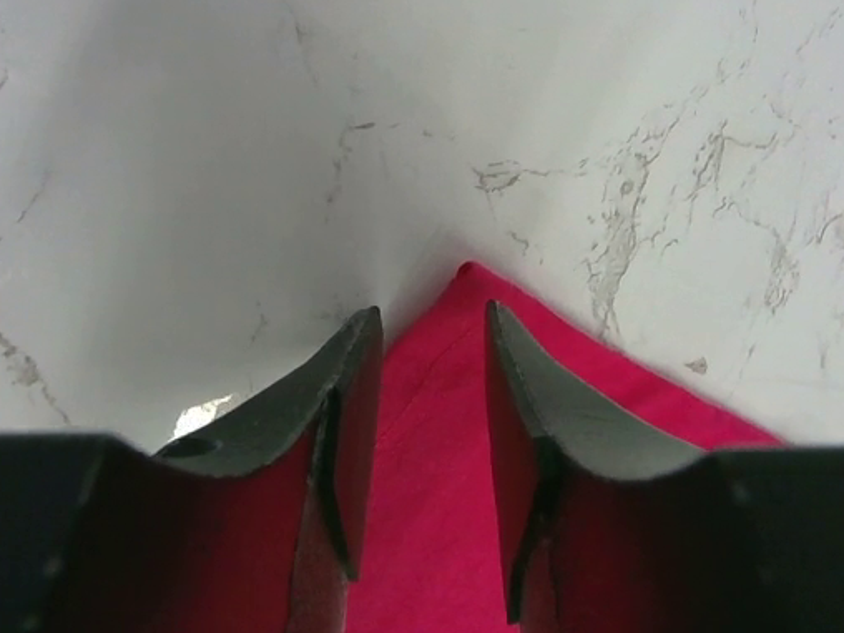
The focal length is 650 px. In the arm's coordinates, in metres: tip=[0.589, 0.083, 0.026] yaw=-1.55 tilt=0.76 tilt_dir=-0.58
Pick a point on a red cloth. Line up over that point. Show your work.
Red cloth: pixel (429, 583)
Where the gripper would land: (412, 311)
Offset right in the picture ≈ 0.006 m
Offset up in the picture ≈ -0.086 m
Picture right, in the arm's axes = (cos(yaw), sin(yaw)) = (cos(-1.55), sin(-1.55)) = (0.021, -1.000)
Picture up, in the arm's axes = (-sin(yaw), cos(yaw)) = (1.000, 0.021)
Move = offset right · picture right + offset up · picture up = 0.006 · (0.021, -1.000) + (-0.086) · (1.000, 0.021) = (-0.086, -0.008) m
Target = tip + move = (0.589, 0.083) + (-0.086, -0.008) = (0.503, 0.075) m
Length of the move = √((-0.086)² + (-0.008)²) = 0.086 m
Lined up to begin with (within 0.02 m)? 0.086 ≥ 0.02, so no
